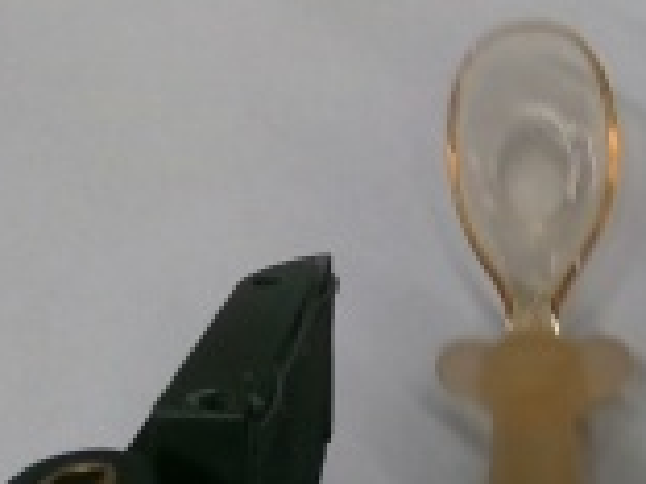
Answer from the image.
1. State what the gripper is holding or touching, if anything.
The gripper doesn't appear to be holding or touching any object.
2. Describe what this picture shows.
A clear-bowled spoon with a tan handle lies on a plain pale surface, with a dark gripper finger reaching in from the bottom edge.
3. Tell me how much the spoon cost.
Can't tell from the photo.
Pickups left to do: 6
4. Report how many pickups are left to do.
6 pickups
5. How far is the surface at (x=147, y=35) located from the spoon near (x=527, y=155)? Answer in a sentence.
The direct distance between the surface at (x=147, y=35) and the spoon near (x=527, y=155) works out to 7.8 cm.
